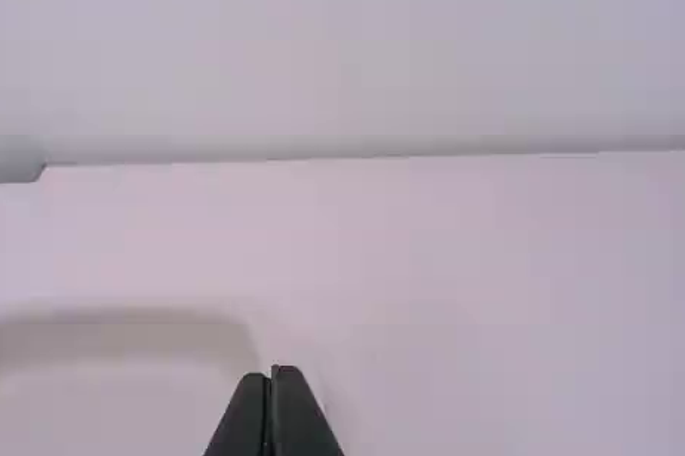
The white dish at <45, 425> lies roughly 26.9 cm from the fingertips.
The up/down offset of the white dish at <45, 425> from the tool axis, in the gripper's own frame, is 18.1 cm down.
